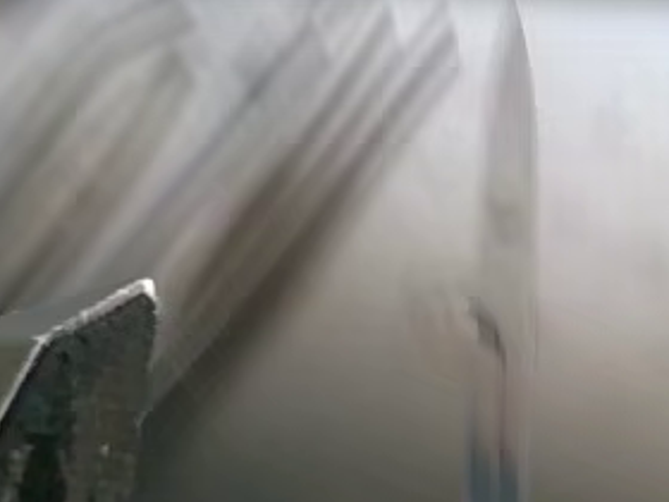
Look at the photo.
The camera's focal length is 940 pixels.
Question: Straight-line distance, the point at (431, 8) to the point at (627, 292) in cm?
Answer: 7.4 cm

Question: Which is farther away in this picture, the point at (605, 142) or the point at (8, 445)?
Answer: the point at (605, 142)

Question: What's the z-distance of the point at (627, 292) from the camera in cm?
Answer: 14.6 cm

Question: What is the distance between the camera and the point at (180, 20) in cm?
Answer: 19.7 cm

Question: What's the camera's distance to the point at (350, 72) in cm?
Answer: 18.2 cm

